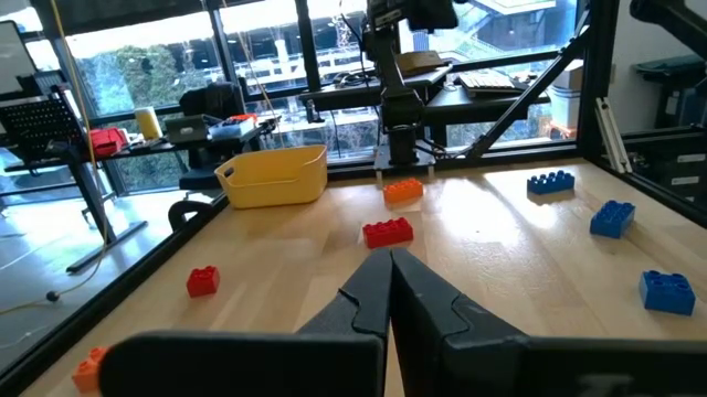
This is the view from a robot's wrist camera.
What lateral offset do the fingertips have to make up to be aligned with the small red block @ (202, 282) (mm)? Left by 201 millimetres
Would the jaws have to travel up or down in the wrist-cam image to be aimed directly at the small red block @ (202, 282)? Down
What is the remaining forward travel for the fingers to reach the small red block @ (202, 282) (mm)? Approximately 282 millimetres
